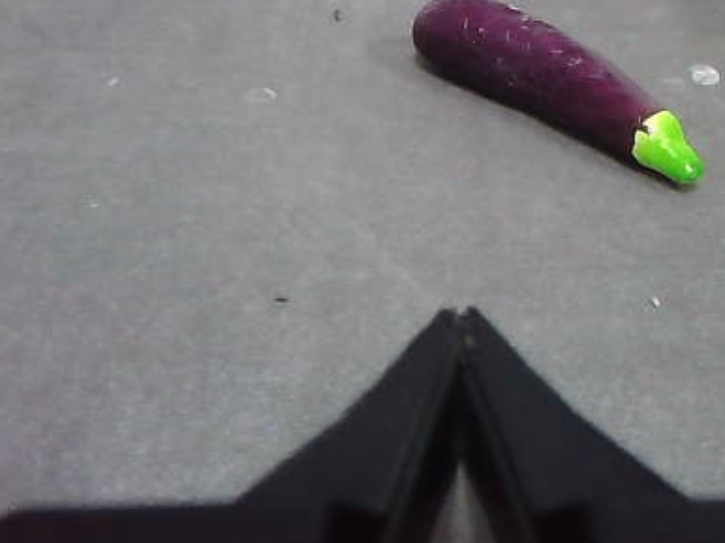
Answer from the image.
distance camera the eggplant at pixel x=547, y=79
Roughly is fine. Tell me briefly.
The distance between the lens and the eggplant at pixel x=547, y=79 is 39 cm.

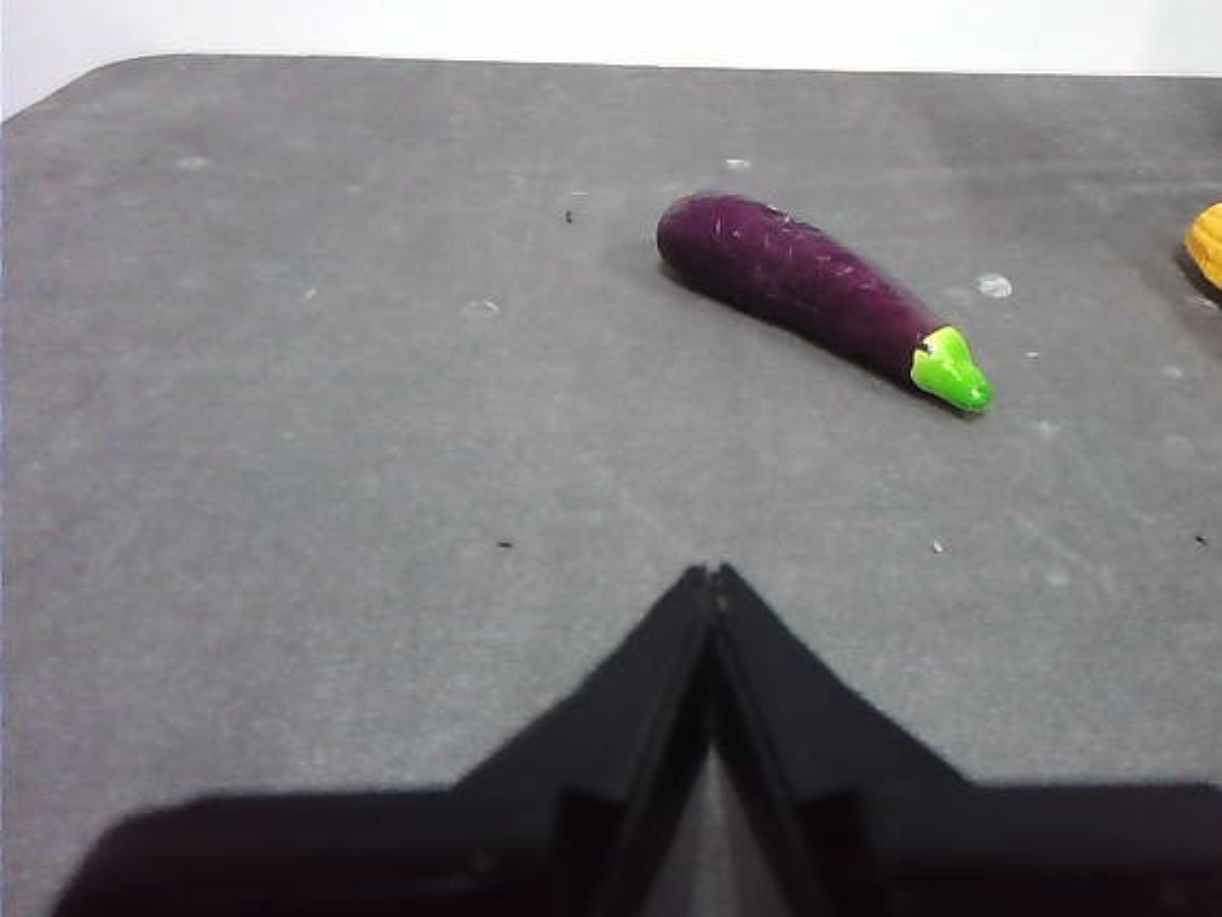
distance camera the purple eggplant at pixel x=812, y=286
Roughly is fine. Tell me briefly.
The distance between the lens and the purple eggplant at pixel x=812, y=286 is 39 cm.

